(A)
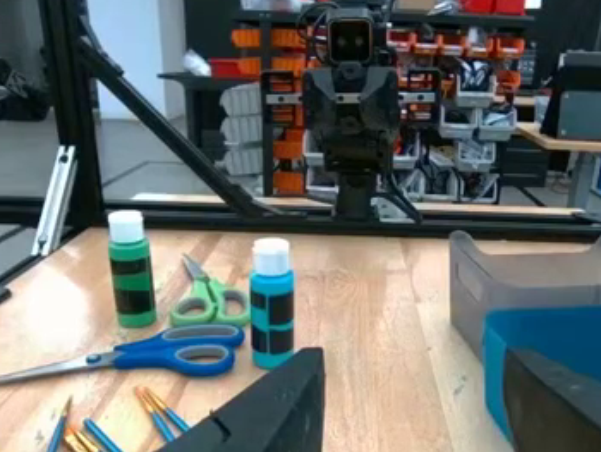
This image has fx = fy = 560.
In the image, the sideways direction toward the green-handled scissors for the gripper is left.
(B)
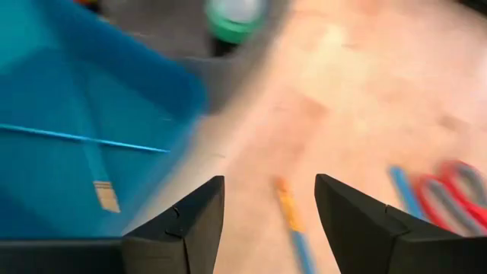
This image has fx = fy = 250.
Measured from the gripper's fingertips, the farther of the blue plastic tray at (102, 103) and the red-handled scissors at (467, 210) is the red-handled scissors.
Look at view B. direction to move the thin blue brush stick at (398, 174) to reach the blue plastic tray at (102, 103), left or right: left
